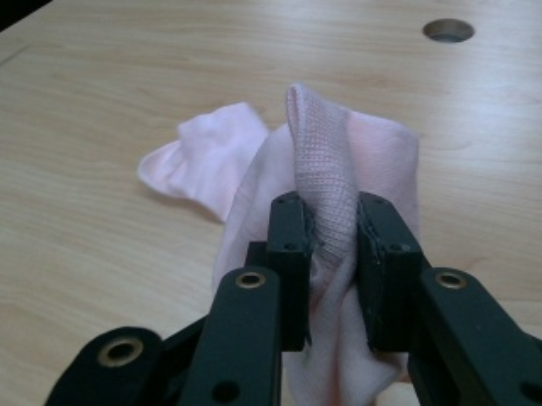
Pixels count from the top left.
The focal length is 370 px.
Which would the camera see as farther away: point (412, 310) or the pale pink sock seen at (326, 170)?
The pale pink sock seen at (326, 170)

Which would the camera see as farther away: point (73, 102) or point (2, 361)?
Point (73, 102)

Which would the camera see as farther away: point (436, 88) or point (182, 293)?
Point (436, 88)

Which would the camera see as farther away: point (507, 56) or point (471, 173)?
Point (507, 56)

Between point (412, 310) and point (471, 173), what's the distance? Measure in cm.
20.2 centimeters

